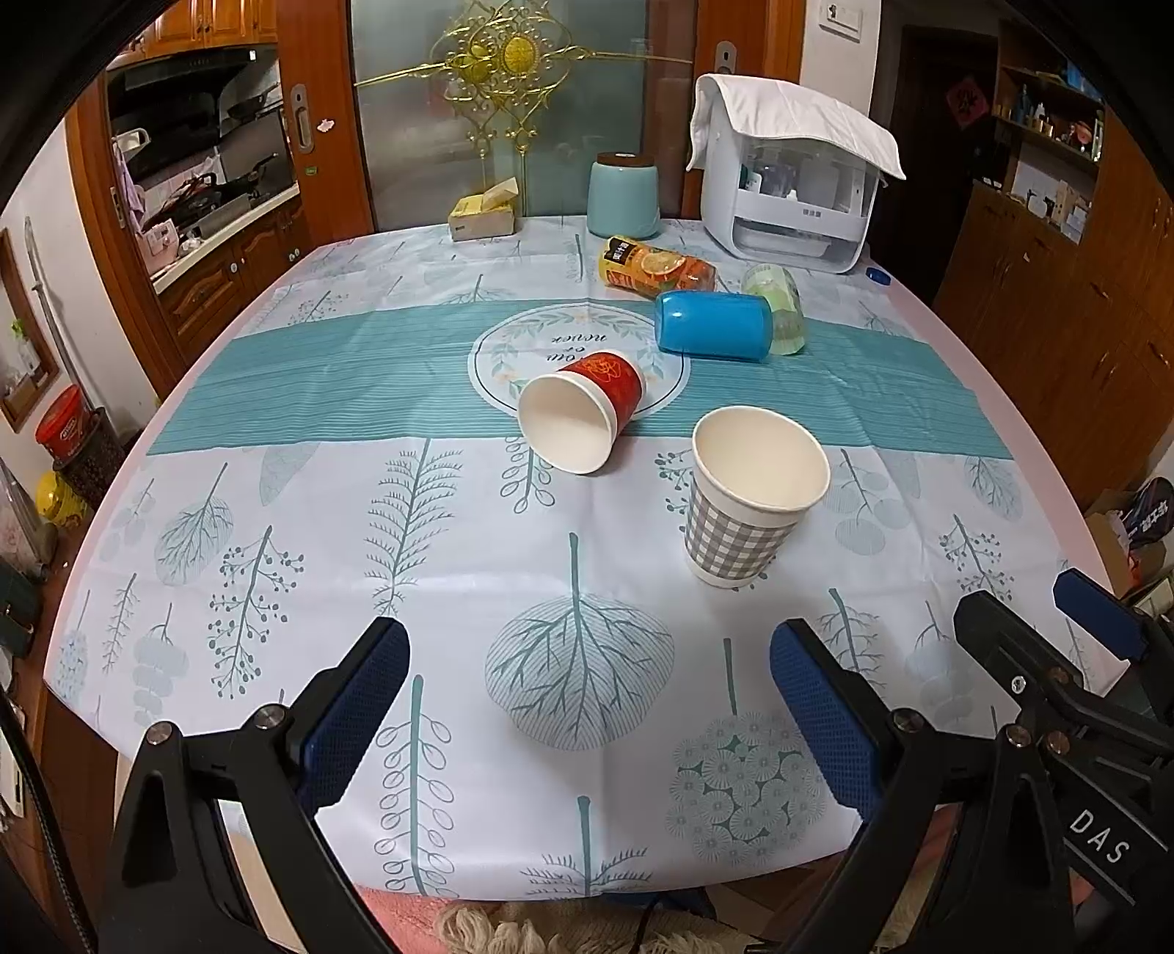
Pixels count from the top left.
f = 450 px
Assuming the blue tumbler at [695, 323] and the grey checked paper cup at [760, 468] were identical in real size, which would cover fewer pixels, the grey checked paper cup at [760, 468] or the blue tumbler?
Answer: the blue tumbler
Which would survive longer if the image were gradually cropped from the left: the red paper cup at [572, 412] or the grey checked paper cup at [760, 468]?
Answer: the grey checked paper cup
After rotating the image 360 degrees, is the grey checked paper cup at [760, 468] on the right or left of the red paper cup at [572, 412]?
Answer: right
